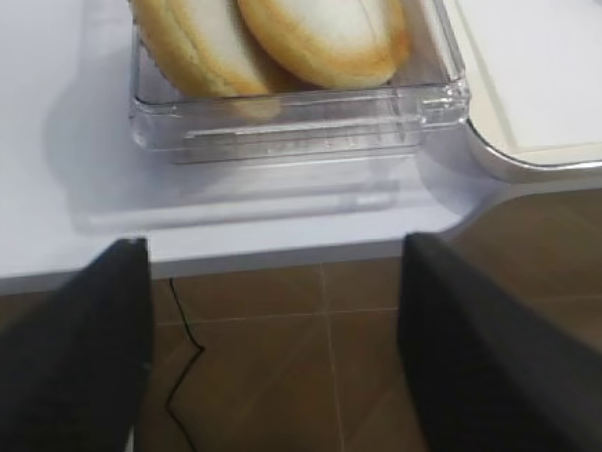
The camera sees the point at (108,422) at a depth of 9.7 centimeters.
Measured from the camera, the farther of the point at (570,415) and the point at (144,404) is the point at (144,404).
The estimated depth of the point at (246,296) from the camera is 111.4 centimeters.
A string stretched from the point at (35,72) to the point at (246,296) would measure 81.2 centimeters.
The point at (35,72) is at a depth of 32.6 centimeters.
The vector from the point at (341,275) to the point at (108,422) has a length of 104.7 centimeters.
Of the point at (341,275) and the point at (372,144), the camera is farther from the point at (341,275).
